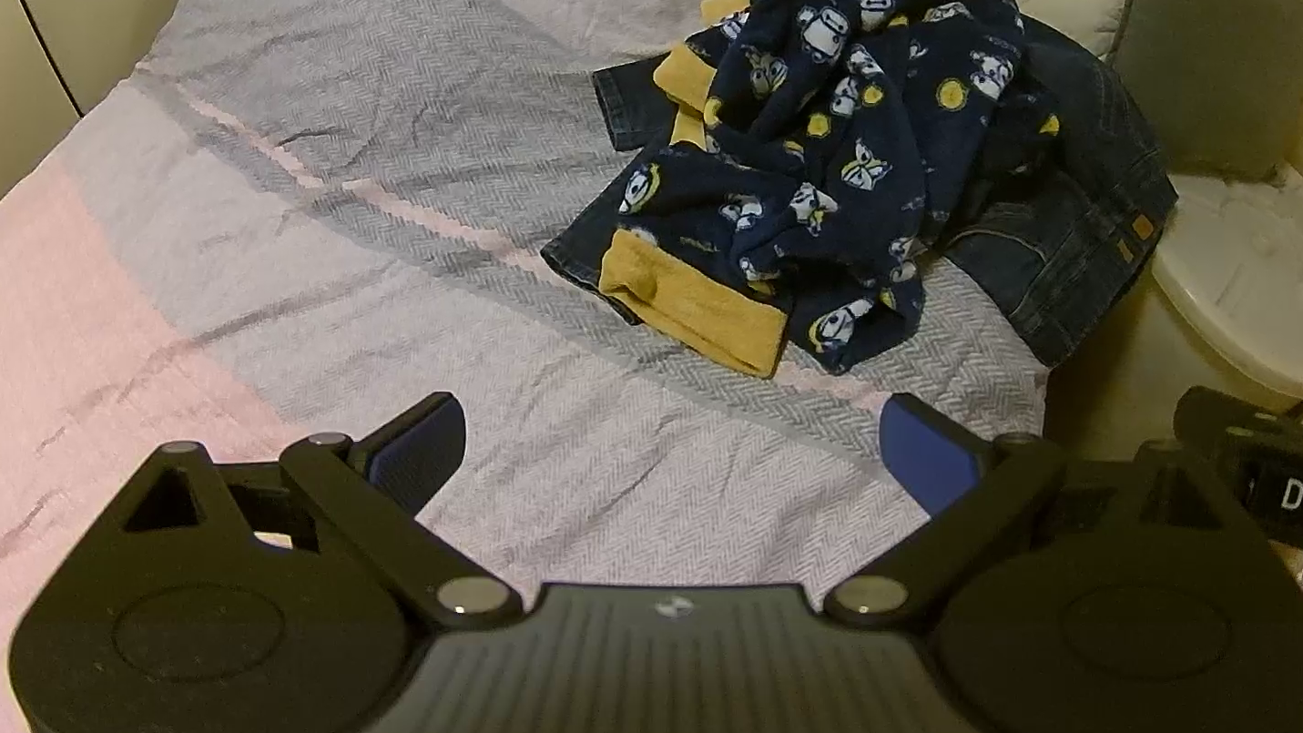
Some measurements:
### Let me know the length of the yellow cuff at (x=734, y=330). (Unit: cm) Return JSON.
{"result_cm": 15.1}

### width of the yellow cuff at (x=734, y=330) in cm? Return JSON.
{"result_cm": 5.4}

